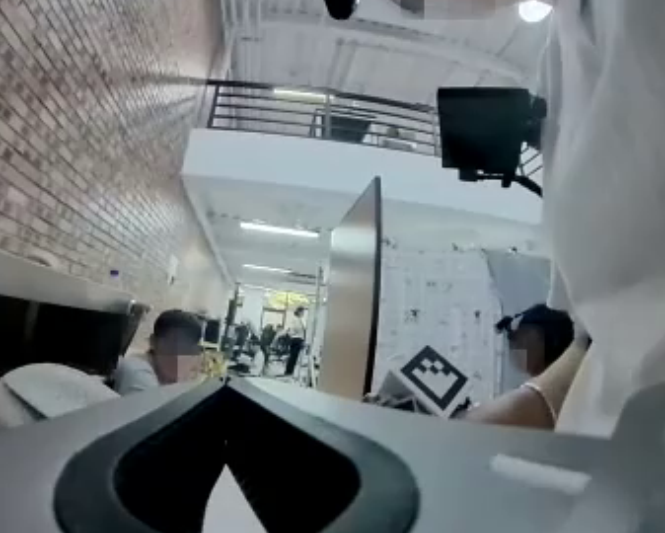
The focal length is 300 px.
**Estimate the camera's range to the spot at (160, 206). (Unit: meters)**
2.269 m.

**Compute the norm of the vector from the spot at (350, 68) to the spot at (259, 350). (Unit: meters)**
5.309 m.

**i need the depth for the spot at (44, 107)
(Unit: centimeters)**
69.1 cm.

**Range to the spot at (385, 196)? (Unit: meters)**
3.168 m.

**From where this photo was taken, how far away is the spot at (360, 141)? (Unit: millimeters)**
3470 mm.

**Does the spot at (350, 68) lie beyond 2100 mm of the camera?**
Yes.

